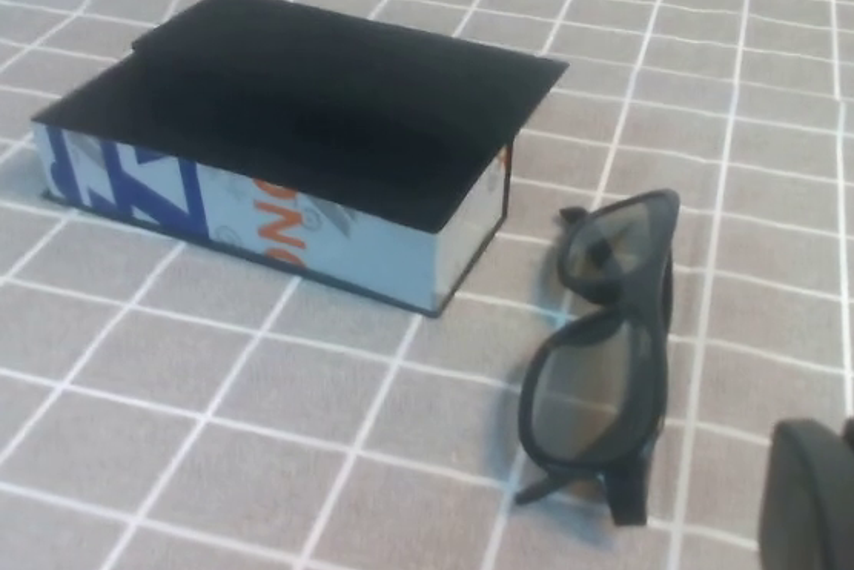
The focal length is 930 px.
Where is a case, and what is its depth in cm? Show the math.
Pixel: (307, 103)
Opposite edges: (107, 69), (509, 193)
Apparent size = √((509 - 107)² + (193 - 69)²) = 421 px
Real size ≈ 17.0 cm
Distance from the camera = focal length · real size / apparent size = 930 · 17.0 / 421 = 37.6 cm
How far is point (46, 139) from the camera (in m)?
0.35
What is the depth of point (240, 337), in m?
0.32
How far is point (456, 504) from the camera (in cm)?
27.1
